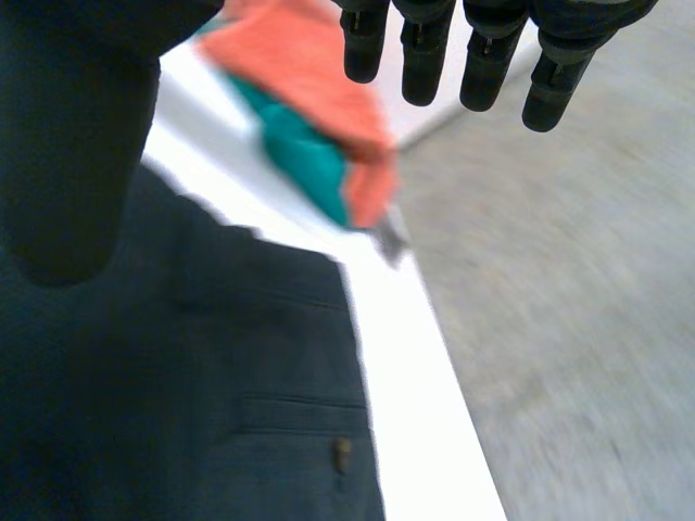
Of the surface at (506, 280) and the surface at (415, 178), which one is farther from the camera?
The surface at (415, 178).
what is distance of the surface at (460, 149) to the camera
35.2 inches.
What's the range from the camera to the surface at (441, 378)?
25.0 inches.
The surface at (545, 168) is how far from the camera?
29.8 inches.
